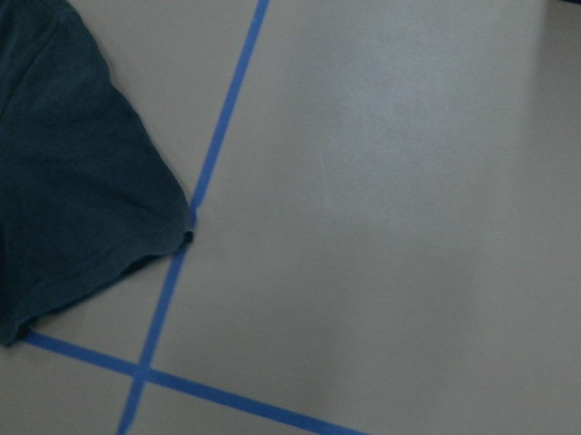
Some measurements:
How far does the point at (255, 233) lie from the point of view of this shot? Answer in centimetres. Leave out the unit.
34.5
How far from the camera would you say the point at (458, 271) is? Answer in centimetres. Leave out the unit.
33.1
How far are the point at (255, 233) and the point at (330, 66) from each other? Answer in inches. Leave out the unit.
6.5
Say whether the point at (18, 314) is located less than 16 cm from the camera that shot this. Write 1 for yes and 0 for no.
0
